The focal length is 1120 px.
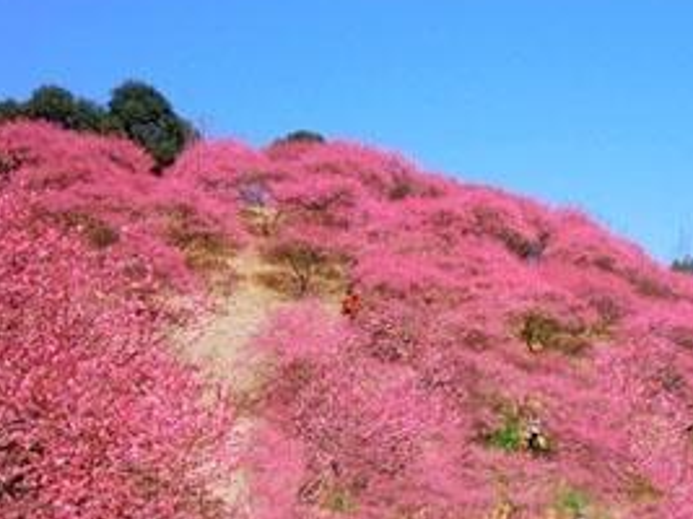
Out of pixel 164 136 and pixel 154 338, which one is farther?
pixel 164 136

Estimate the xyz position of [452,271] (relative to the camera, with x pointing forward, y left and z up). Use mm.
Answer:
(19040, -1828, -201)

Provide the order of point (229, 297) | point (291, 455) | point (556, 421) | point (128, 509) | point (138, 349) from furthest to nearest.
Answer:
point (229, 297) → point (556, 421) → point (291, 455) → point (138, 349) → point (128, 509)

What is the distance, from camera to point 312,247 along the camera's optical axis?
71.5 feet

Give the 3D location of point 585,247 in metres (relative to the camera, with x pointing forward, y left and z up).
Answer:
(22.10, -4.80, 0.24)

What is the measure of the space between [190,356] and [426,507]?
5710 mm

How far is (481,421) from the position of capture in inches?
614

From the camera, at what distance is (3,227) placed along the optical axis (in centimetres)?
1047

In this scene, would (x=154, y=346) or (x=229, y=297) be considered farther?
(x=229, y=297)

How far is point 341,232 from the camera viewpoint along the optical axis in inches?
871

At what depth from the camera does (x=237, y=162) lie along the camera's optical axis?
76.2ft

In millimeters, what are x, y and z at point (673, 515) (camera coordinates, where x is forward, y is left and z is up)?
(13591, -4089, -3208)

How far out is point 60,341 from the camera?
7913 mm

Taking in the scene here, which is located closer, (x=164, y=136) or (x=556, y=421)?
(x=556, y=421)

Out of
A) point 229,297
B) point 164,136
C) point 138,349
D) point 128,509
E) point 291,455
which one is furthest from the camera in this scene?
point 164,136

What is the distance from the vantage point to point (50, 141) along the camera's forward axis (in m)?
22.2

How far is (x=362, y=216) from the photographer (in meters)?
22.1

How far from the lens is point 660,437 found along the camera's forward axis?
15705mm

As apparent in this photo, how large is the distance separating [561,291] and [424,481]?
24.0 ft

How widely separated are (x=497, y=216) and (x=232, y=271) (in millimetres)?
5231

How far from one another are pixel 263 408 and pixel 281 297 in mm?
6788

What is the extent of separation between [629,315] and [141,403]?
14.0m

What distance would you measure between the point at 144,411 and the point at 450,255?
12.6 metres
